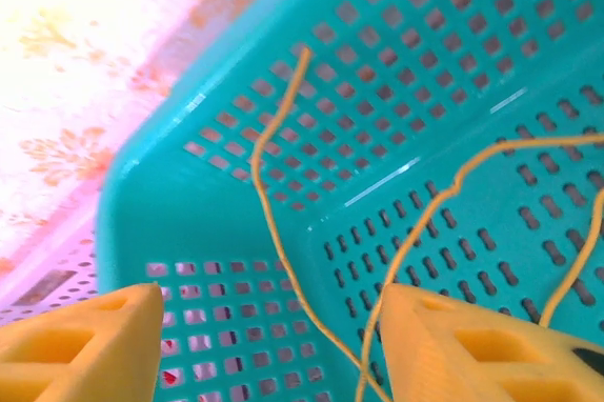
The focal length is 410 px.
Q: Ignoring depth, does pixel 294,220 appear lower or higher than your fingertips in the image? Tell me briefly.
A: Pixel 294,220 is higher in the image.
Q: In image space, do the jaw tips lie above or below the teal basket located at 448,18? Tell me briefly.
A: The jaw tips appear below the teal basket located at 448,18 in the image.
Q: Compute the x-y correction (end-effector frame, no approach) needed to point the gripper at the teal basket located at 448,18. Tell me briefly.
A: Correction is 64mm to the right and 50mm up.
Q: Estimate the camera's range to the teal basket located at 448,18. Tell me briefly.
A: Close to 148mm.
